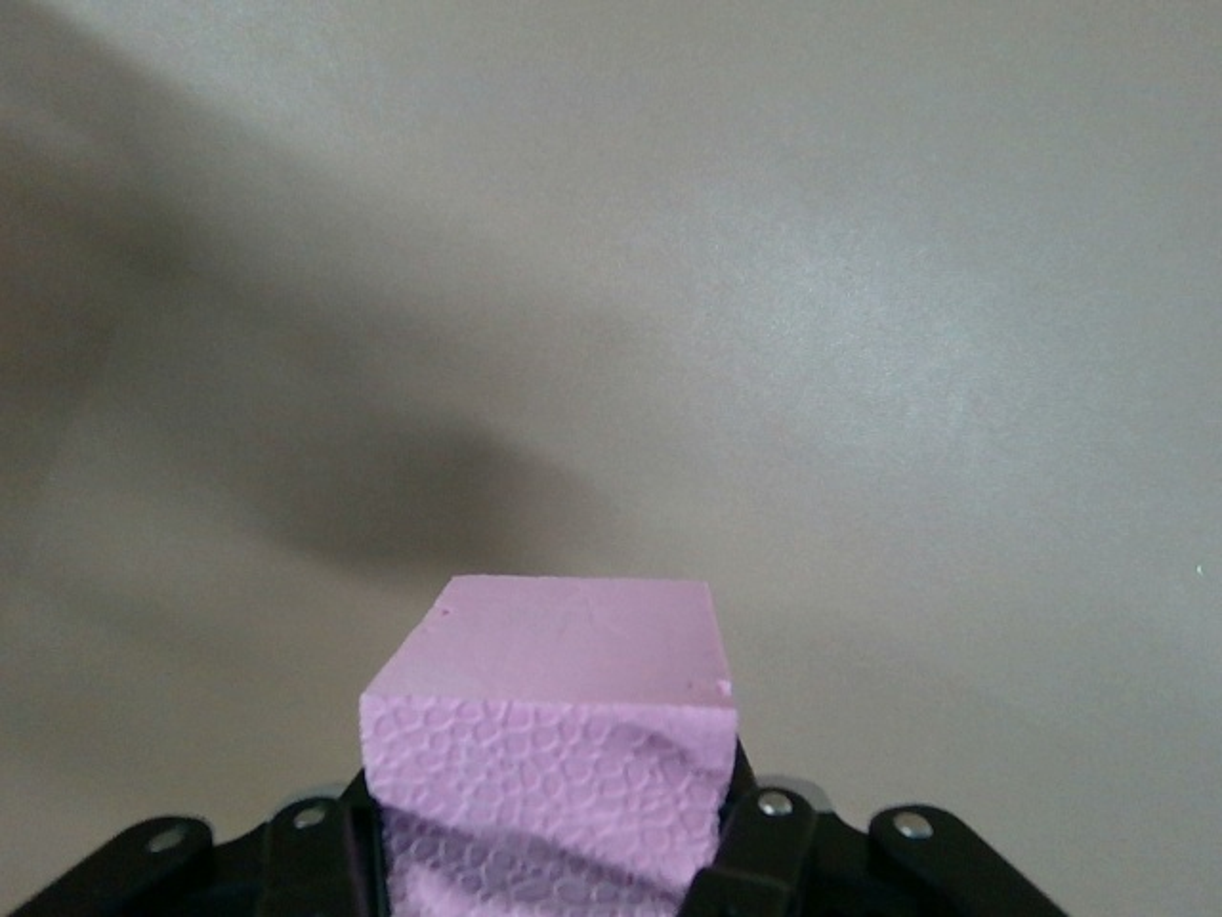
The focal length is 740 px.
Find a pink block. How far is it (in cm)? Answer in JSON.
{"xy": [548, 726], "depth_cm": 11.3}
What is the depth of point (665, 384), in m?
0.29
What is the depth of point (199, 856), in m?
0.10
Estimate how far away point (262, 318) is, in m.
0.29
